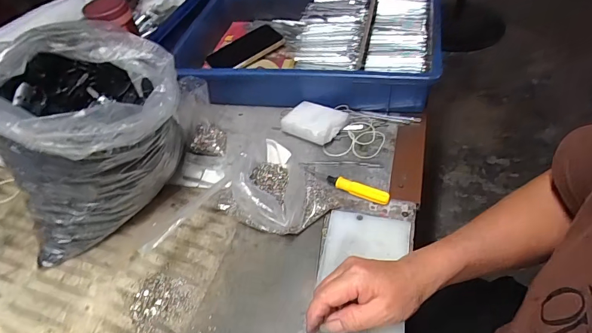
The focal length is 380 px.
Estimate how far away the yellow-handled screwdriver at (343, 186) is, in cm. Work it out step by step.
Edges: (305, 170), (390, 199)
Actual size parallel to the image plane ≈ 11.5 cm
Apparent size = √((390 − 305)² + (199 − 170)²) = 90 px
Depth = focal length × actual size / apparent size = 380 × 11.5 / 90 = 48.6 cm
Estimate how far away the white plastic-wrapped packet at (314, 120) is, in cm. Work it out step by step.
Edges: (285, 114), (340, 131)
Actual size parallel to the image plane ≈ 8.5 cm
Apparent size = √((340 − 285)² + (131 − 114)²) = 58 px
Depth = focal length × actual size / apparent size = 380 × 8.5 / 58 = 55.7 cm
